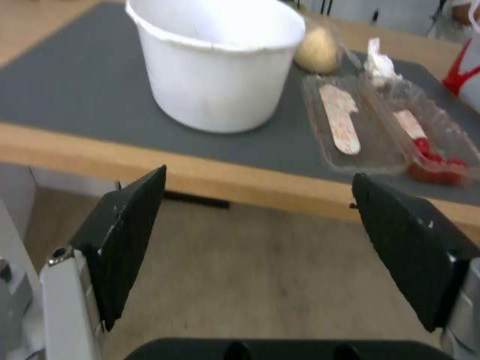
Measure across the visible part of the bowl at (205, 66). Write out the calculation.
Actual size ≈ 17.7 cm
Opposite edges: (145, 66), (290, 66)
Apparent size = 290 - 145 = 145 px
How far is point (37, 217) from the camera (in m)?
1.14
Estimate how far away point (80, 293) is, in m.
0.06
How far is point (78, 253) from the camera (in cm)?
7.4
